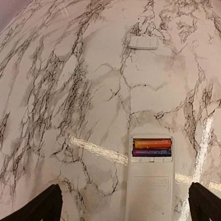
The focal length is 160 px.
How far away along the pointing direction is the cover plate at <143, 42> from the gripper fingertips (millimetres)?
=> 217
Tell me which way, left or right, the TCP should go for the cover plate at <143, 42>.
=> right
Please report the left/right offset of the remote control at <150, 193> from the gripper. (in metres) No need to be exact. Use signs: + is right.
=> +0.03
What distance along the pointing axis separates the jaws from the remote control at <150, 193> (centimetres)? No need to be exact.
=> 4
